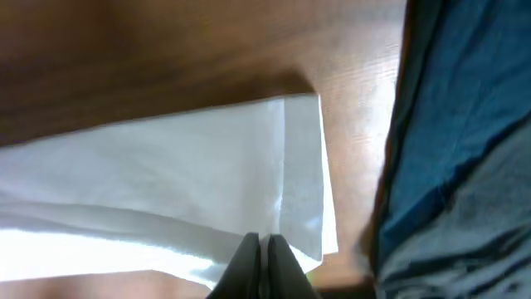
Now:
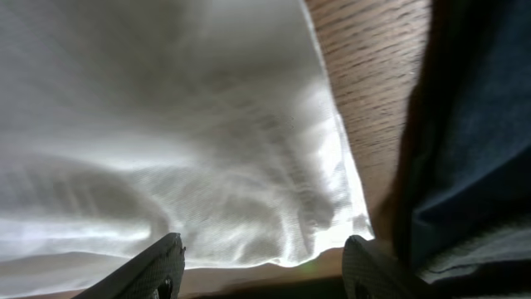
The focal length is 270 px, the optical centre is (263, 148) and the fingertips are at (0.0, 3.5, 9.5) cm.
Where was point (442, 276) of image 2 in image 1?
[392, 268]
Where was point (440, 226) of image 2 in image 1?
[391, 238]
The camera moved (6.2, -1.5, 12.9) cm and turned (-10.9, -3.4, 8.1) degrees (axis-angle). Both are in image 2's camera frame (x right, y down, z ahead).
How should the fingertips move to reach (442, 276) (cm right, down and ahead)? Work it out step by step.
Same point in image 1: (392, 268)
Lens distortion: small
With the camera's turn undone = (392, 268) rotated by (10.9, 3.4, -8.1) degrees = (416, 194)
Shift in y = 194 − 276 = -82 px
Pixels from centre = 194 − 148 = 46 px
Depth = (focal length × move down − pixels from centre × move ahead) ÷ shift = (270 × (-1.5) − 46 × 12.9) ÷ (-82) = (-405 − 593.4) ÷ (-82) = -998.4 ÷ (-82) = 12.2 cm
Right of the camera = (x − centre x) × depth ÷ focal length = (442 − 263) × 12.2 ÷ 270 = 8.1 cm
Down from the camera = (y − centre y) × depth ÷ focal length = (276 − 148) × 12.2 ÷ 270 = 5.8 cm
From the fingertips = (right, down, depth) − fingertips = (8.1, 5.8, 12.2) − (0.0, 3.5, 9.5) = (8.1, 2.3, 2.7) cm
Between the fingers? no
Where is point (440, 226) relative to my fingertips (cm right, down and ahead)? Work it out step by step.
Same point in image 1: (391, 238)
Lens distortion: small
With the camera's turn undone = (391, 238) rotated by (10.9, 3.4, -8.1) degrees = (414, 166)
Shift in y = 166 − 226 = -60 px
Pixels from centre = 166 − 148 = 18 px
Depth = (focal length × move down − pixels from centre × move ahead) ÷ shift = (270 × (-1.5) − 18 × 12.9) ÷ (-60) = (-405 − 232.2) ÷ (-60) = -637.2 ÷ (-60) = 10.6 cm
Right of the camera = (x − centre x) × depth ÷ focal length = (440 − 263) × 10.6 ÷ 270 = 6.9 cm
Down from the camera = (y − centre y) × depth ÷ focal length = (226 − 148) × 10.6 ÷ 270 = 3.1 cm
From the fingertips = (right, down, depth) − fingertips = (6.9, 3.1, 10.6) − (0.0, 3.5, 9.5) = (6.9, -0.4, 1.1) cm
Between the fingers? no
